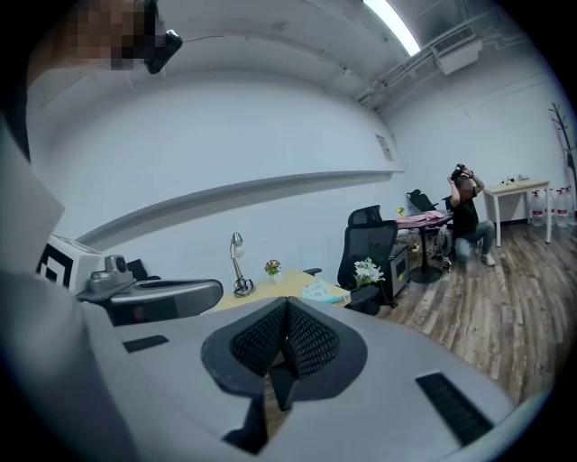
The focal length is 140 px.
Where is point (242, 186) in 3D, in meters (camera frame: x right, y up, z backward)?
(-0.385, 0.368, -1.095)

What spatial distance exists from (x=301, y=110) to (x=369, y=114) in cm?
194.9

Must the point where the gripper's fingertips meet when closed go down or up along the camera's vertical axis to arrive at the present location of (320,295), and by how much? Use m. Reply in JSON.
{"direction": "down", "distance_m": 0.210}

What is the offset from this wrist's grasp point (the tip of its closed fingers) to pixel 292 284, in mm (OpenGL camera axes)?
(33, -273, -662)

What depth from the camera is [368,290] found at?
2.081 feet

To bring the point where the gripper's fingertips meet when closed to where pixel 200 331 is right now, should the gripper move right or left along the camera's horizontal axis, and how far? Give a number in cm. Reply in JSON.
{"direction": "left", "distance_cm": 3.4}

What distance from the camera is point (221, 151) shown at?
955 millimetres

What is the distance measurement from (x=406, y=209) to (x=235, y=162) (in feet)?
10.874

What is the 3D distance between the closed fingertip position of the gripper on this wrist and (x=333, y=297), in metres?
0.470

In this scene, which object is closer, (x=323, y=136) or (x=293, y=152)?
(x=293, y=152)

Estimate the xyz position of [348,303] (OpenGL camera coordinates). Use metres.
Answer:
(0.275, -0.338, -0.546)

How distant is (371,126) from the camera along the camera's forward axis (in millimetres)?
2005

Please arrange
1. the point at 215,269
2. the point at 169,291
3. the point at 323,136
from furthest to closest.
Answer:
the point at 323,136 → the point at 215,269 → the point at 169,291

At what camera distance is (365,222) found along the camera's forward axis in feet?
3.493

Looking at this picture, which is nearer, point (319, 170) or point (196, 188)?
point (196, 188)

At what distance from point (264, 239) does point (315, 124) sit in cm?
147.3

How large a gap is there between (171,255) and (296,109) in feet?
6.486

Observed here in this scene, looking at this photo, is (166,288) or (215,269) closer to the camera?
(166,288)

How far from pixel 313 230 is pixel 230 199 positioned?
85.0 centimetres

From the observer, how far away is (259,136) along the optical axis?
1098mm

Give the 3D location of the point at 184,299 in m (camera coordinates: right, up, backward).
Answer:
(-0.088, -0.059, -0.091)

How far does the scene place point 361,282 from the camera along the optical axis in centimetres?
81.5

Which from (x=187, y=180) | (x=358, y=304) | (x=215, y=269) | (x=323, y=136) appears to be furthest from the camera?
(x=323, y=136)

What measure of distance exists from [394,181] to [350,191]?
1583 millimetres

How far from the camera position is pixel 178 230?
905 millimetres

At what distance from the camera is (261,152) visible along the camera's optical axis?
1.095 m

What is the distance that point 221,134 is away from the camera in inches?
37.89
